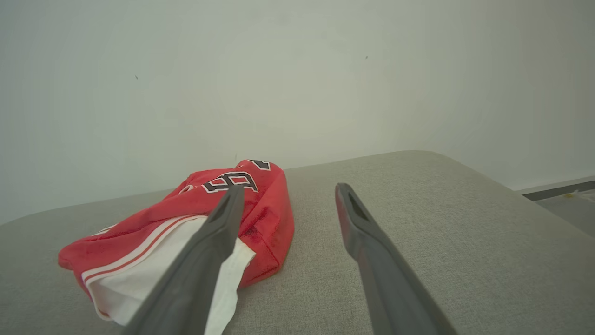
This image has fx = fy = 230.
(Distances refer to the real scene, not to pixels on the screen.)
Q: Can you measure point (144, 36) to point (494, 158)? No need to be exact. Tell me briefly.
A: That's roughly 1021 mm.
Q: the depth at point (367, 162)? No need to be exact. Tell me briefly.
A: It's roughly 483 mm from the lens.
Q: i need the depth for point (426, 87)
No need to be exact. Tell me briefly.
A: Around 608 mm.
Q: Taking 1000 mm as the threshold, is point (71, 153) beyond it from the camera? Yes or no?
A: No
Q: Give the range difference of point (276, 96) relative to point (57, 242). No need to be exact. Tell me briefly.
A: Estimated 254 mm.
Q: Say the depth of point (494, 158). No need to be exact. Tell me briefly.
A: Approximately 693 mm.
Q: How far into the scene is point (144, 36), counting from the camera? No need to be exact. Tell me briefly.
A: About 530 mm from the camera.
Q: Now find how far point (71, 153) is from point (276, 96). No need to be exact. Tell me briefly.
A: 612 mm or so.
